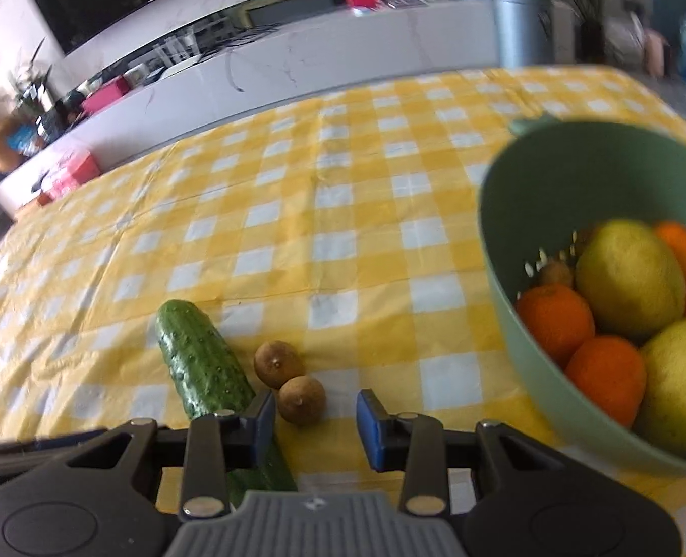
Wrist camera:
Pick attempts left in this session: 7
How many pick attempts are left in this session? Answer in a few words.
7 pick attempts
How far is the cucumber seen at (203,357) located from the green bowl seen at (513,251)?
Around 17.0cm.
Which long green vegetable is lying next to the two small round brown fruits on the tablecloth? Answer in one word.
Cucumber
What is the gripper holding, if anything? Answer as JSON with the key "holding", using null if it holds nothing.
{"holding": null}
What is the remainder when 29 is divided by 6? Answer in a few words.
The remainder is 5
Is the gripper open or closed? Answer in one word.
Open
